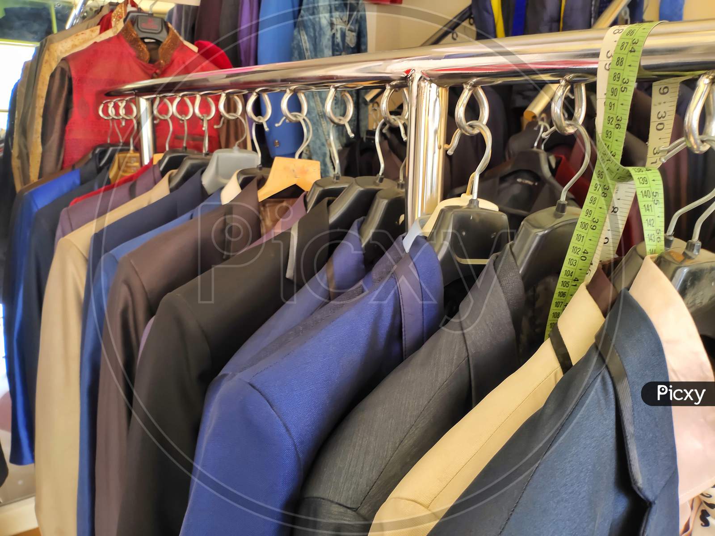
In terms of distance to the camera, between the yellow measuring tape and the grey plastic hanger at (469,221) the larger belongs to the grey plastic hanger.
Seen from the camera, of pixel (127,302) and pixel (604,43) the further one is pixel (127,302).
The z-distance from the camera to pixel (398,303) is 0.547 m.
A string stretched from the grey plastic hanger at (469,221) to pixel (127,302) would measure 0.366 m.
The estimated distance from pixel (373,420) to the yellow measuring tape at (612,175) is 0.276 m.
